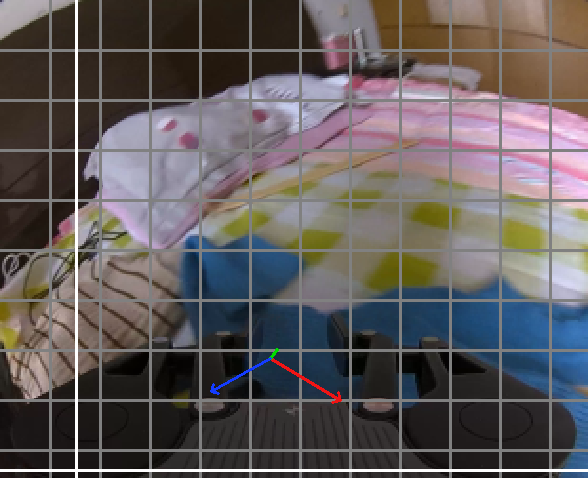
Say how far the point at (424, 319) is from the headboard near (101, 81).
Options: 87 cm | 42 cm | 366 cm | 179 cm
87 cm
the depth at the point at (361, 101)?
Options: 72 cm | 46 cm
72 cm
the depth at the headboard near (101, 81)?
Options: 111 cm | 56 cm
56 cm
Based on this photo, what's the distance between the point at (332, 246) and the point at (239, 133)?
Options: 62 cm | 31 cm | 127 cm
31 cm
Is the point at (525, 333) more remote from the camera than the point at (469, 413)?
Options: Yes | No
Yes
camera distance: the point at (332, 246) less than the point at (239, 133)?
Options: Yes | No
Yes
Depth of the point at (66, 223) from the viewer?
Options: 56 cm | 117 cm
56 cm
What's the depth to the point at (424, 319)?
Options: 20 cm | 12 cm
20 cm
